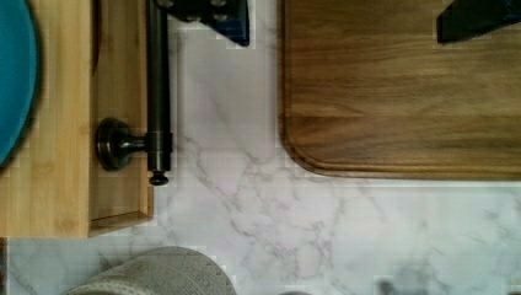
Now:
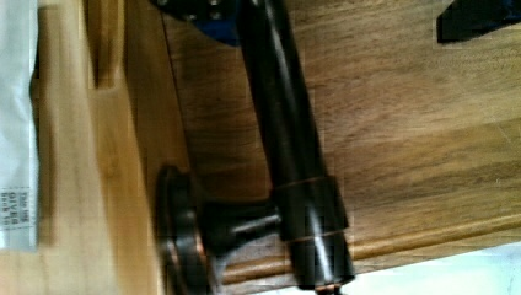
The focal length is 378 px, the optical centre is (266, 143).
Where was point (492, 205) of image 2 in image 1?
[497, 159]
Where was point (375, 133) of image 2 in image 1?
[440, 109]
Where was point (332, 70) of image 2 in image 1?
[423, 71]
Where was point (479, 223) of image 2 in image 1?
[487, 167]
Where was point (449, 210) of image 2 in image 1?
[471, 157]
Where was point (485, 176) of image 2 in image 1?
[498, 143]
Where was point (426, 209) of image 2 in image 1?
[459, 154]
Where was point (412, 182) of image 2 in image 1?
[454, 139]
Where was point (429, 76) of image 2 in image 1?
[479, 83]
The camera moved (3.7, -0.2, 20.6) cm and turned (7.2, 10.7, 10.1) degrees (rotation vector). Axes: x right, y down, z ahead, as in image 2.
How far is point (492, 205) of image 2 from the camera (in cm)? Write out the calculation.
Match in image 1: (497, 159)
Lens distortion: small
Corrected for the turn = (497, 159) rotated by (-7.2, -10.7, -10.1) degrees = (414, 172)
Disparity in x = 414 − 492 = -78 px
Pixels from centre = 414 − 266 = 148 px
Depth = (focal length × move right − pixels from centre × move ahead) ÷ disparity = (378 × 3.7 − 148 × 20.6) ÷ (-78) = (1398.6 − 3048.8) ÷ (-78) = -1650.2 ÷ (-78) = 21.2 cm
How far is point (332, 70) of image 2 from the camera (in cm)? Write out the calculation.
Match in image 1: (423, 71)
Lens distortion: small
Corrected for the turn = (423, 71) rotated by (-7.2, -10.7, -10.1) degrees = (334, 103)
Disparity in y = 103 − 70 = 33 px
Pixels from centre = 103 − 143 = -40 px
Depth = (focal length × move down − pixels from centre × move ahead) ÷ disparity = (378 × (-0.2) − (-40) × 20.6) ÷ 33 = (-75.6 − (-824)) ÷ 33 = 748.4 ÷ 33 = 22.7 cm
